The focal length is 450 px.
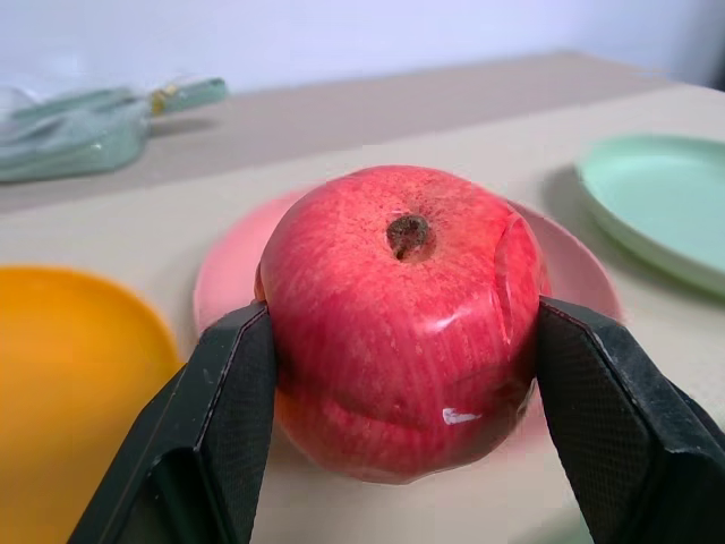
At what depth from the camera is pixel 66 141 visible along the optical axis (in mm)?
350

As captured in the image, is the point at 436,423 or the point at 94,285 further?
the point at 94,285

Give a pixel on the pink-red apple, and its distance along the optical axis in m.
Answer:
(403, 316), 0.084 m

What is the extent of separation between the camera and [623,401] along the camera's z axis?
6.5 centimetres

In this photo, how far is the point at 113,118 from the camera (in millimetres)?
377

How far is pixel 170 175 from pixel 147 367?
208 millimetres

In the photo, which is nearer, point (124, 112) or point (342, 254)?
point (342, 254)

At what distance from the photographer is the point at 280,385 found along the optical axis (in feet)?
0.315

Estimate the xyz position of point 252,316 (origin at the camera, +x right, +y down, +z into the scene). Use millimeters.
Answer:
(-22, 8, 87)

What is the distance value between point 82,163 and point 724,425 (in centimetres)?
42.2

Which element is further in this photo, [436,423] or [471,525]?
[471,525]

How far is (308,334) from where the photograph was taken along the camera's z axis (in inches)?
3.44

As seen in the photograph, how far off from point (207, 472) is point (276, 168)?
322mm

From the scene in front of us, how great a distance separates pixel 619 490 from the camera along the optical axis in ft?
0.215

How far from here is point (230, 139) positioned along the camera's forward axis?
1.319 feet

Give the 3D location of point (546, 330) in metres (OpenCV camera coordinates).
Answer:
(0.037, 0.012, 0.090)

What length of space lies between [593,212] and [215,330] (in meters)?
0.263

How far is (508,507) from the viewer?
149mm
